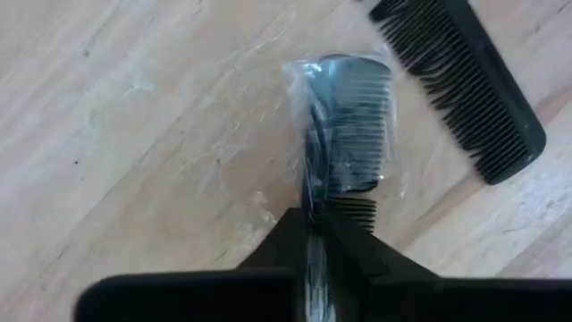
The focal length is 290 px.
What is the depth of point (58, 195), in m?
0.086
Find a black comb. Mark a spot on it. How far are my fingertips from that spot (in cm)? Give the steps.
Where the fingertips would meet: at (315, 214), depth ≈ 11.0 cm
Black comb: at (432, 29), depth ≈ 7.7 cm
Forward = object depth - fingertip depth = 7.7 - 11.0 = -3.3 cm
Right of the fingertips ≈ 2.8 cm
Down from the fingertips ≈ -5.5 cm
Distance = √(forward² + right² + down²) = √((-3.3)² + 2.8² + (-5.5)²) = 7.0 cm
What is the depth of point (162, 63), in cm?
7.8
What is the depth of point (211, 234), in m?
0.092
